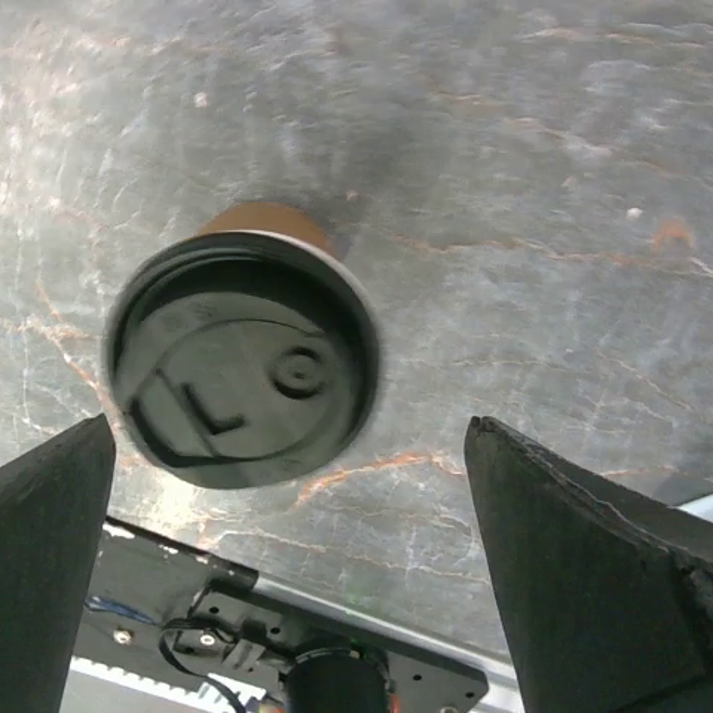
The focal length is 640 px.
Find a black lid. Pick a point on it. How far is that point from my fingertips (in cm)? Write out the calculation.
Where the fingertips would meet: pixel (288, 431), depth ≈ 15.0 cm
Black lid: pixel (242, 366), depth ≈ 18.8 cm
Forward = object depth - fingertip depth = 18.8 - 15.0 = 3.8 cm
Right of the fingertips ≈ -1.4 cm
Down from the fingertips ≈ -1.5 cm
Total distance = sqrt(forward^2 + right^2 + down^2) = sqrt(3.8^2 + (-1.4)^2 + (-1.5)^2) = 4.3 cm
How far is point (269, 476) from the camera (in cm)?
20.7
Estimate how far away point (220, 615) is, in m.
0.385
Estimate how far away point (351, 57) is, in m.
0.250
